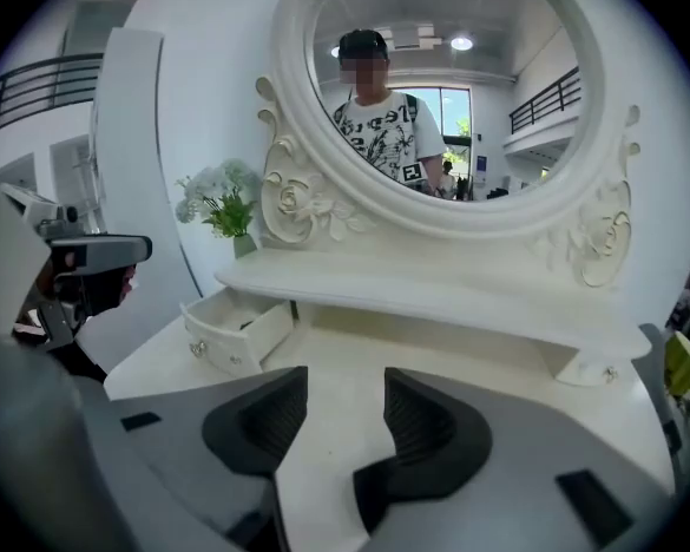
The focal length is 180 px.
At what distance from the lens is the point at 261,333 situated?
0.208 meters

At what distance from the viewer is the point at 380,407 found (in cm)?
16.7

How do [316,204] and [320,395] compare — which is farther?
[316,204]

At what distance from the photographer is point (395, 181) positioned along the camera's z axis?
0.221m

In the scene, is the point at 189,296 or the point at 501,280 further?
the point at 189,296

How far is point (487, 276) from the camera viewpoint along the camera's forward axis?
0.225 meters

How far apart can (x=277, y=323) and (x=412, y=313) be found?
180mm

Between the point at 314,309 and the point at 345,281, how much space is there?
0.308ft

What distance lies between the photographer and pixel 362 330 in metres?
0.276

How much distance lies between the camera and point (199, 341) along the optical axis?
191 mm

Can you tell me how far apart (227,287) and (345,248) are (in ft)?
0.741

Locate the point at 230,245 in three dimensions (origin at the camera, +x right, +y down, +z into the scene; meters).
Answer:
(-0.354, -0.095, 0.493)

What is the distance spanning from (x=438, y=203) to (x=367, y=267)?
0.132m

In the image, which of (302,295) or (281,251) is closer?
(302,295)

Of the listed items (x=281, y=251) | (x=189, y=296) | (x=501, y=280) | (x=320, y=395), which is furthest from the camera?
(x=189, y=296)

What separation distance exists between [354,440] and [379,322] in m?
0.182

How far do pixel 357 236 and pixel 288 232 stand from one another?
0.139 metres

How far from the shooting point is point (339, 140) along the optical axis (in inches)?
8.40

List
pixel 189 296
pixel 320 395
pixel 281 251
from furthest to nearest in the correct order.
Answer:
pixel 189 296, pixel 281 251, pixel 320 395

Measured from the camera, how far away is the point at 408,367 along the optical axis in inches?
8.33

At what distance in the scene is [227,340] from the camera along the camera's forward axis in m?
0.171

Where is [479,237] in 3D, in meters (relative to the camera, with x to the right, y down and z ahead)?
(0.178, -0.052, 0.203)

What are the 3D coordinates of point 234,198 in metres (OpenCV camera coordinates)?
(-0.218, -0.155, 0.304)
